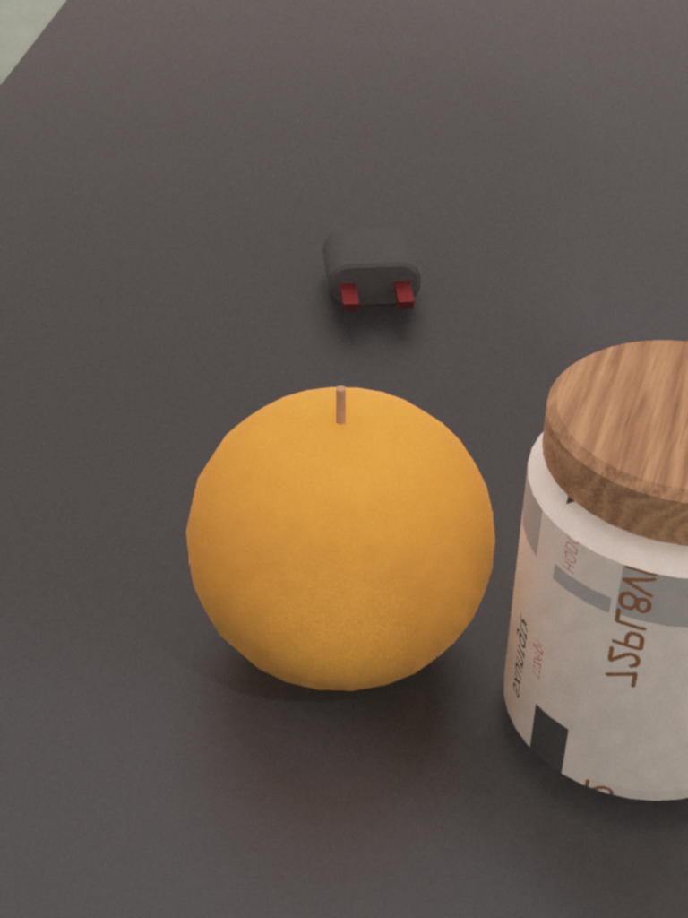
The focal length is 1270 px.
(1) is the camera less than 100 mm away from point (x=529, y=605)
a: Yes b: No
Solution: b: No
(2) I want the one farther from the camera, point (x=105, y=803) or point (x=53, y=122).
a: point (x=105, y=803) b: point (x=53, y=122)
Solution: b: point (x=53, y=122)
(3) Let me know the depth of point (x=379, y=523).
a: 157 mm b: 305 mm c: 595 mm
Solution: b: 305 mm
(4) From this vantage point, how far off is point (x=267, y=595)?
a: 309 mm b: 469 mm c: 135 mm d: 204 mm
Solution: a: 309 mm
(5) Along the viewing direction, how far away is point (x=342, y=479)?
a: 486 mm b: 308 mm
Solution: b: 308 mm
